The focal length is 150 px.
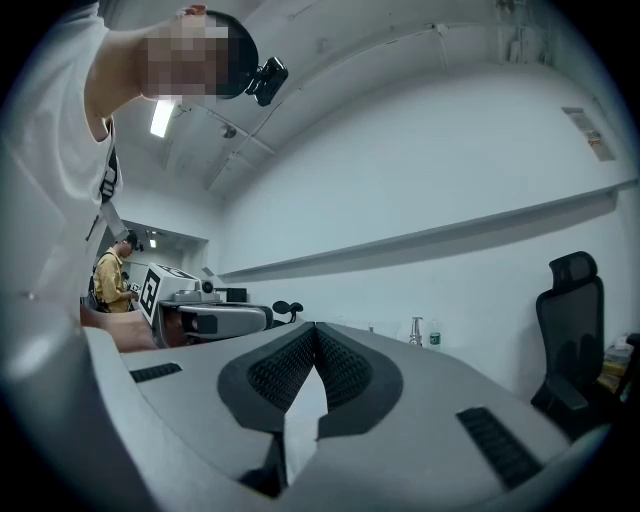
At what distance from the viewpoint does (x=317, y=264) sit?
132.4cm

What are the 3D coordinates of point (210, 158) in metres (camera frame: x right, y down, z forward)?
(-1.795, -1.603, 2.021)

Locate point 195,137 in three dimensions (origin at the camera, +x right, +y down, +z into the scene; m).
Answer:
(-1.773, -1.696, 1.541)

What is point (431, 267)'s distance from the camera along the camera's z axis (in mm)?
790

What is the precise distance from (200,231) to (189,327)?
307.2cm

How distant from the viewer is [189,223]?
2.25 metres

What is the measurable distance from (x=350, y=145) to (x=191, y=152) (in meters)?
2.54

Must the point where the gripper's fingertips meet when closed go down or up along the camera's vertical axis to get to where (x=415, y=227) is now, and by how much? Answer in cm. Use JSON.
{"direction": "up", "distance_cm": 19.4}

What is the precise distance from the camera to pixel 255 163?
2080mm

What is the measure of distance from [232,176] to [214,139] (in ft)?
2.36

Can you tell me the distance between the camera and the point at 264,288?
1.75m

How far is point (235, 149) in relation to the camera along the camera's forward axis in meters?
1.72

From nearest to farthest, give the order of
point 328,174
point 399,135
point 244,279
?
point 399,135 → point 328,174 → point 244,279

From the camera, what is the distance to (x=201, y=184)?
2.46m

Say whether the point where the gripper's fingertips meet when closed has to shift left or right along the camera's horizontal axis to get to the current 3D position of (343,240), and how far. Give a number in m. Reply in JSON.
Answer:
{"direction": "right", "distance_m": 0.197}

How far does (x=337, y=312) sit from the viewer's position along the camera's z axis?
113.7cm

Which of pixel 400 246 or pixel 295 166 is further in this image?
pixel 295 166

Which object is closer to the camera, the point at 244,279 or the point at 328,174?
the point at 328,174

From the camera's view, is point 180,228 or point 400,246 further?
point 180,228

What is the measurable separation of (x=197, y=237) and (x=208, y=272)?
0.70 meters

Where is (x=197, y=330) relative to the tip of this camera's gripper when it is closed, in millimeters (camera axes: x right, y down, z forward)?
(-124, 33, 24)

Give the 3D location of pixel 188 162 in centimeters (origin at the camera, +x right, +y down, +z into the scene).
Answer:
(-227.6, -161.1, 198.1)

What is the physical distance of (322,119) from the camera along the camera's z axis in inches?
55.39

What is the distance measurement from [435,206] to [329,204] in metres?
0.74

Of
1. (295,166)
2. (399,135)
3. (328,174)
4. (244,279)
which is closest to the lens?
(399,135)

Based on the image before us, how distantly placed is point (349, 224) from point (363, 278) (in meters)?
0.40

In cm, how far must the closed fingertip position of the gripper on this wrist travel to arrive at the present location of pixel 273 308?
130.2
